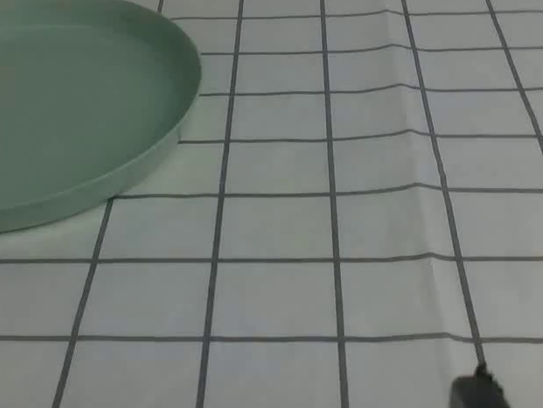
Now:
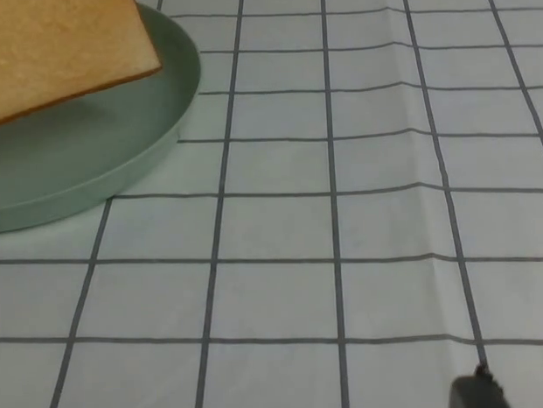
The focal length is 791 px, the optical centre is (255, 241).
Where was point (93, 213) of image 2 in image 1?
[94, 213]
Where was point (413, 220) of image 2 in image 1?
[411, 220]
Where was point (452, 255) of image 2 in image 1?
[450, 254]
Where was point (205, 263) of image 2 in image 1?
[206, 263]
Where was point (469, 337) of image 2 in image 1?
[467, 335]
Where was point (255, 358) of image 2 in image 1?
[256, 356]
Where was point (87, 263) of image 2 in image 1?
[88, 263]
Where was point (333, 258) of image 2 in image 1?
[332, 258]
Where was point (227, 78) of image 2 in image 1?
[228, 79]
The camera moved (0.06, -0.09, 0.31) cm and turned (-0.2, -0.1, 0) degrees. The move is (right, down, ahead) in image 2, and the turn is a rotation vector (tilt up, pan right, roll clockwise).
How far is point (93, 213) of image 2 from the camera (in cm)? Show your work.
Same point in image 1: (94, 213)
Lens distortion: small
Without the rotation = (94, 213) rotated by (0.2, 0.1, 0) degrees = (95, 210)
Disparity in y = 210 - 213 = -3 px, too small to triangulate
Estimated depth ≈ 32.6 cm
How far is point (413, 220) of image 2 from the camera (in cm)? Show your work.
Same point in image 1: (411, 220)
Lens distortion: small
Without the rotation = (411, 220) rotated by (0.2, 0.1, 0) degrees = (412, 217)
Disparity in y = 217 - 220 = -3 px, too small to triangulate
Estimated depth ≈ 31.4 cm
